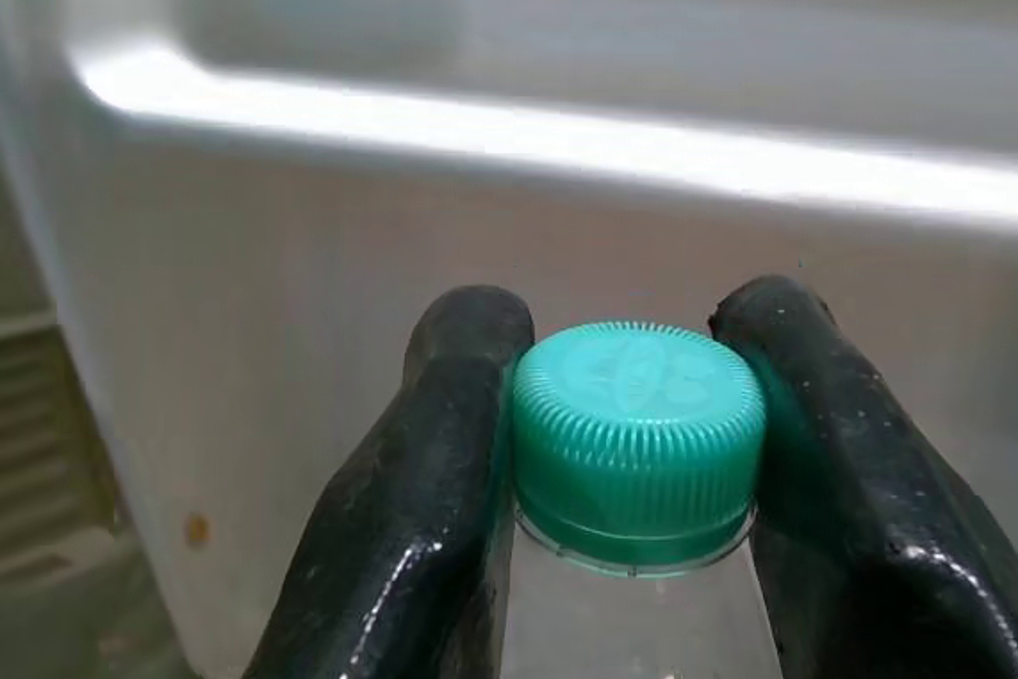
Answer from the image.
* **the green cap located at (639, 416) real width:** 2.5 centimetres
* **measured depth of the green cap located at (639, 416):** 7.3 centimetres
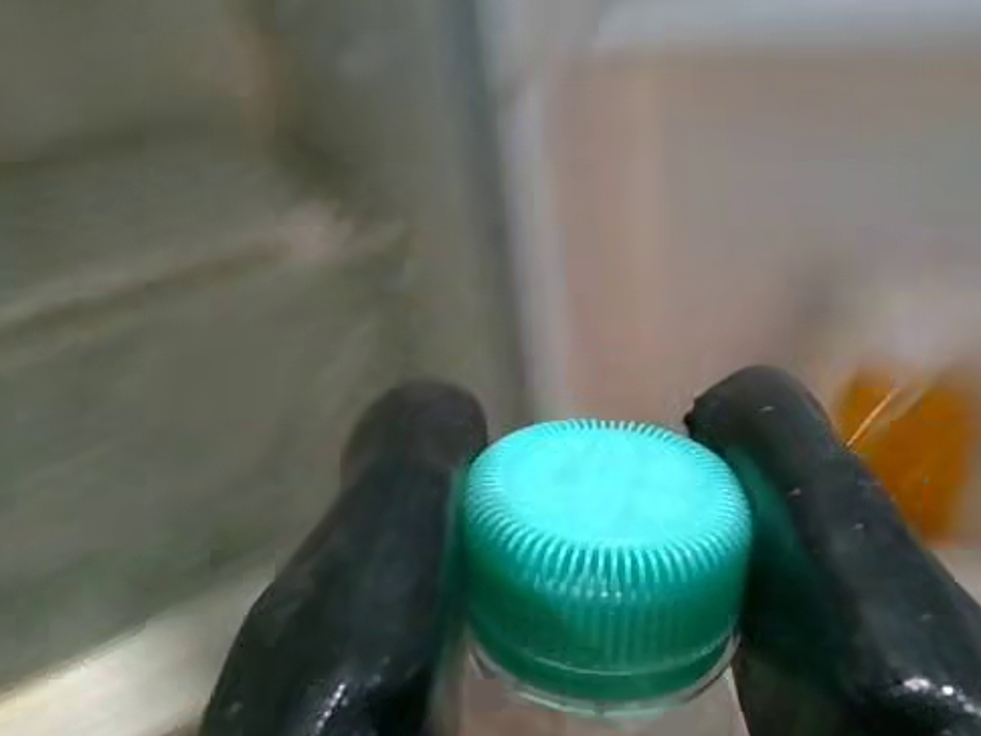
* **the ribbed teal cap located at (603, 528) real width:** 2.6 centimetres
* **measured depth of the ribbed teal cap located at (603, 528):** 7.6 centimetres
